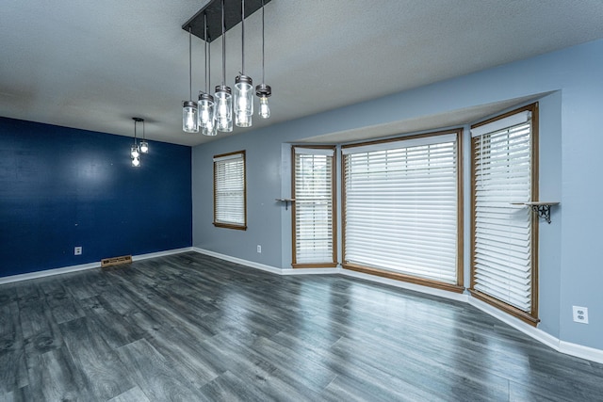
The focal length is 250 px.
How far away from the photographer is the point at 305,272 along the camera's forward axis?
4117 mm

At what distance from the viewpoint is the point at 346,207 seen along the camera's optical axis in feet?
13.4

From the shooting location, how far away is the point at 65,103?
10.4ft

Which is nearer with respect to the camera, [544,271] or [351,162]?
[544,271]

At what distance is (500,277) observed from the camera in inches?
104

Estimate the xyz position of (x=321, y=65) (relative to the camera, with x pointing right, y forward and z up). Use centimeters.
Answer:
(18, 228, 123)

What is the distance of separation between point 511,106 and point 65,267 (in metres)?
6.62

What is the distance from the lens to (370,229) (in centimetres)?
383

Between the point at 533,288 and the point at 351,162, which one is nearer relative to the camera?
the point at 533,288

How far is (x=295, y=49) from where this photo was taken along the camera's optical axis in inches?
80.0

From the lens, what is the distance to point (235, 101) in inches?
58.9

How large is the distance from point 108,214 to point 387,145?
16.6 feet

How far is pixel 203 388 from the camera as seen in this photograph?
1.69 meters

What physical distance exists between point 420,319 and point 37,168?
5872 millimetres

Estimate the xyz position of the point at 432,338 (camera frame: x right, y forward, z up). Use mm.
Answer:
(1174, 2256, -1229)

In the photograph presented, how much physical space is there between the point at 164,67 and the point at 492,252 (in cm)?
380

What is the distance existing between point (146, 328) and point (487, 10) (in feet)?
12.3

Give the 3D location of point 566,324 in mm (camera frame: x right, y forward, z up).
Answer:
(2144, 2041, -998)

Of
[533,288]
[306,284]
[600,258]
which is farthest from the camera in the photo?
[306,284]

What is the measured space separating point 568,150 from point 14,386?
4.41 metres

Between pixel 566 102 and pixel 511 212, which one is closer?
pixel 566 102

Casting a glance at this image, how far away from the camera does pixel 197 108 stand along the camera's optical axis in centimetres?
176

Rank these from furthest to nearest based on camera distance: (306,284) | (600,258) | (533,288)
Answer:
(306,284), (533,288), (600,258)
